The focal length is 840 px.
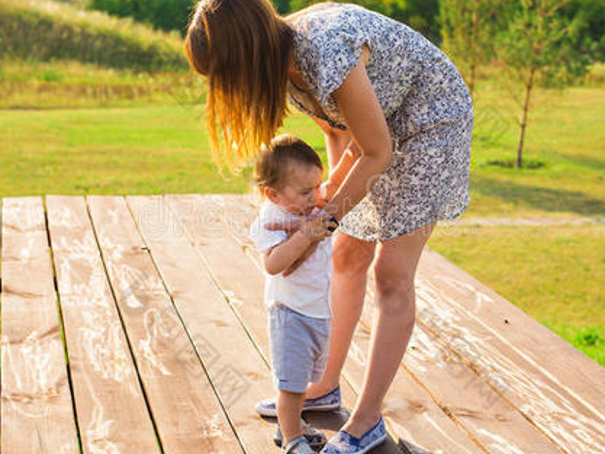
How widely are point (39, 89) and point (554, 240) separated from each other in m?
10.3

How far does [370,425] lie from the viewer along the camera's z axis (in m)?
2.33

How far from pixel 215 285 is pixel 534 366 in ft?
4.59

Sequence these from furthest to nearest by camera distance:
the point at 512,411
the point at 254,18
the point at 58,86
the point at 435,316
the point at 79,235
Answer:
the point at 58,86, the point at 79,235, the point at 435,316, the point at 512,411, the point at 254,18

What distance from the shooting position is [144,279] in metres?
3.66

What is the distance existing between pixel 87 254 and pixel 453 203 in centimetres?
214

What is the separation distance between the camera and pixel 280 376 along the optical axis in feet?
7.41

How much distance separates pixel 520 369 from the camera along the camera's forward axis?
2.83 m

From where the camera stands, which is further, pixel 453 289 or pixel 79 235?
pixel 79 235

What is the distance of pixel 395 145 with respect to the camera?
235 centimetres

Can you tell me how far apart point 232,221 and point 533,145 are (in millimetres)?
8804

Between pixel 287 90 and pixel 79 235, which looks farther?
pixel 79 235

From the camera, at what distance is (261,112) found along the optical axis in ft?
6.82

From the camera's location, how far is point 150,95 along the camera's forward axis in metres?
15.4

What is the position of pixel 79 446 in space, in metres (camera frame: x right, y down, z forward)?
(-0.60, 0.59, 2.29)

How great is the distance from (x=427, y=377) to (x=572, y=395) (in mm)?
456

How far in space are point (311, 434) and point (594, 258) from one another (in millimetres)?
5359

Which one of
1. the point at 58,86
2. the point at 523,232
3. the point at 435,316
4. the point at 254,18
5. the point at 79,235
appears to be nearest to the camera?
the point at 254,18

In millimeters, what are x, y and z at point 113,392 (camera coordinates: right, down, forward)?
(-578, 507, 2605)

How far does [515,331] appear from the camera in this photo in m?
3.16

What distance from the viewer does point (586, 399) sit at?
8.59 ft

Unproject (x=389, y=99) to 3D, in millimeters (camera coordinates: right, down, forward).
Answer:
(236, -346, 2279)

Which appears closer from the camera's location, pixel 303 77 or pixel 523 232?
pixel 303 77
